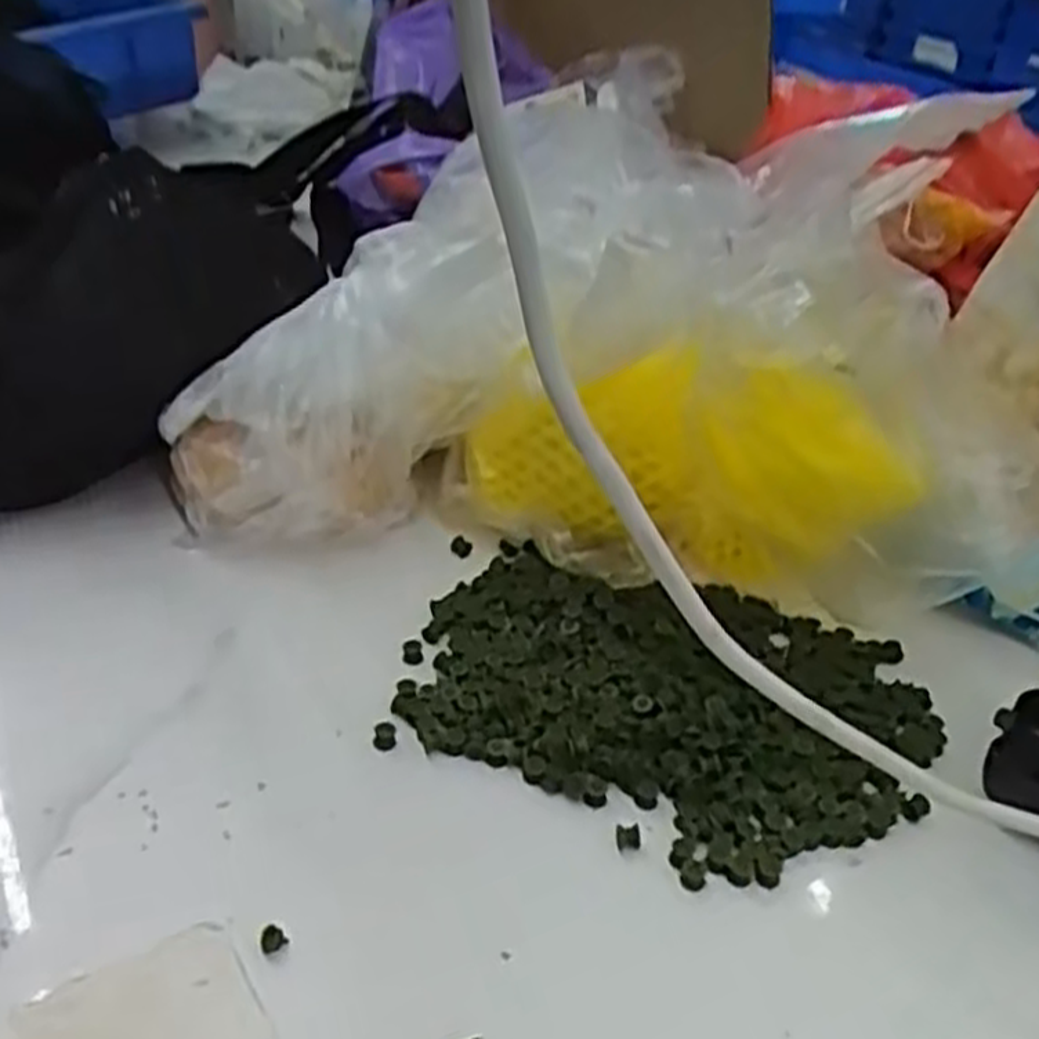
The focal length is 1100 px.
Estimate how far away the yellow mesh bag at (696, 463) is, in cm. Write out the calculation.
Opposite edges: (501, 398), (893, 512)
Actual span ≈ 15.2 cm
Span in pixels = √((893 − 501)² + (512 − 398)²) = 408 px
Distance = focal length × actual span / span in pixels = 1100 × 15.2 / 408 = 41.0 cm
